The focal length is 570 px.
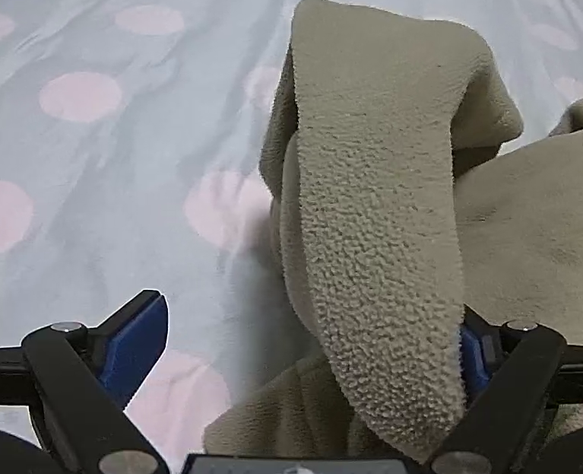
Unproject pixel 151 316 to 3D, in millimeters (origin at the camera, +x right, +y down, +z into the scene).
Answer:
(-32, 19, 125)

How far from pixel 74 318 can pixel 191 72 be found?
268 mm

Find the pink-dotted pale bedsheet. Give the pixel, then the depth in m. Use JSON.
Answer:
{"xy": [5, 84], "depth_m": 0.435}

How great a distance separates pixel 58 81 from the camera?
448 millimetres

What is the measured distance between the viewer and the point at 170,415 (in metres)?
0.281

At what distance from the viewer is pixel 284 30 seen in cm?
55.8

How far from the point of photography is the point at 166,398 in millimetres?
287

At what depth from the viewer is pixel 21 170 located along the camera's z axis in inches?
14.69

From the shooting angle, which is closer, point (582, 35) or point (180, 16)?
point (180, 16)

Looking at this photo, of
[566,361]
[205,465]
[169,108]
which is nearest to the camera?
[205,465]

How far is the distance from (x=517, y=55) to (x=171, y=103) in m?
0.426

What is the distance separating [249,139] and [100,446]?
0.385m

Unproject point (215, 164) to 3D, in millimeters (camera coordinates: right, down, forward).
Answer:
(-56, -53, 410)

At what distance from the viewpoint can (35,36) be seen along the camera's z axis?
489 mm

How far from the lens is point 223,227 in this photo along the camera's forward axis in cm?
37.3

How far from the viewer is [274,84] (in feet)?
1.611

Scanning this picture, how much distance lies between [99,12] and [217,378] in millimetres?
422

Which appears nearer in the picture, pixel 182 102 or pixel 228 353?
pixel 228 353
